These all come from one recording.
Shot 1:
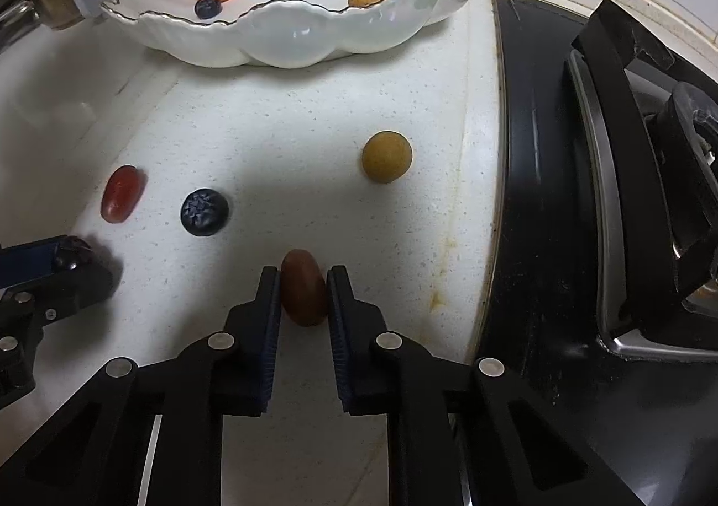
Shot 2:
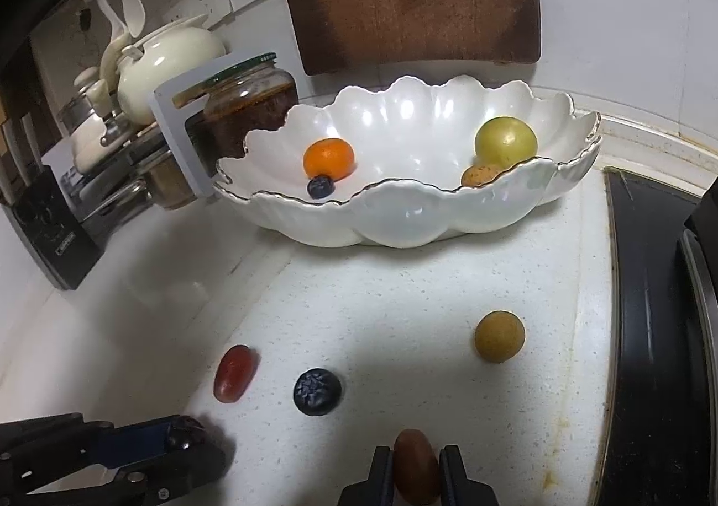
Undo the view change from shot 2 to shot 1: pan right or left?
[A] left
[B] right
[A]

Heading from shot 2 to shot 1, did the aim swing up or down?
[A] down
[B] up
[A]

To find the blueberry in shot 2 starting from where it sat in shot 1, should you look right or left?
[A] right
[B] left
[A]

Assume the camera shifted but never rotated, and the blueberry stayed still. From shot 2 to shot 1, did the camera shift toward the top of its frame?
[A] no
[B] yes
[A]

